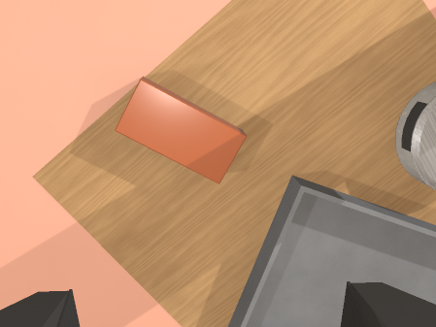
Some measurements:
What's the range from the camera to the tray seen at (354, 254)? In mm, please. approximately 401 mm
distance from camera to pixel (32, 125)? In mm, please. approximately 358 mm
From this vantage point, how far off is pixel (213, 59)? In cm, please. approximately 35.7 cm
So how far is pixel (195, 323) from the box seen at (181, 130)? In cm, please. approximately 17.3 cm
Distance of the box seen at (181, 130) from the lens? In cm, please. approximately 33.9 cm
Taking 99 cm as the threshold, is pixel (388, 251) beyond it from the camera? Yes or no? no
